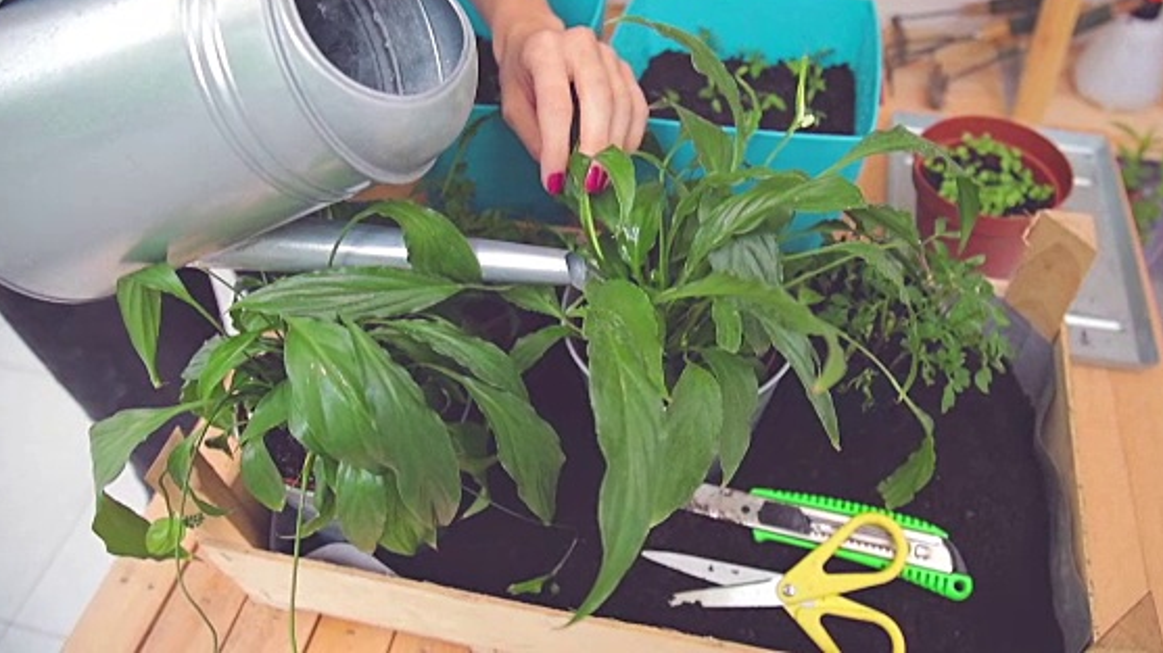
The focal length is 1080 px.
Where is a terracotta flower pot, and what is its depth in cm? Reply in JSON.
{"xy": [986, 226], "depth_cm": 101.7}
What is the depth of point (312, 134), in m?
0.575
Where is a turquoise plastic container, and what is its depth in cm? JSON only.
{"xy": [777, 42], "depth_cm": 114.7}
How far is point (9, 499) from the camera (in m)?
1.381
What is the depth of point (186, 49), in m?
0.556
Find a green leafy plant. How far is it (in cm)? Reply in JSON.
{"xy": [710, 307], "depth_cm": 69.1}
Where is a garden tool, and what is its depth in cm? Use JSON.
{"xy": [832, 516], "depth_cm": 76.1}
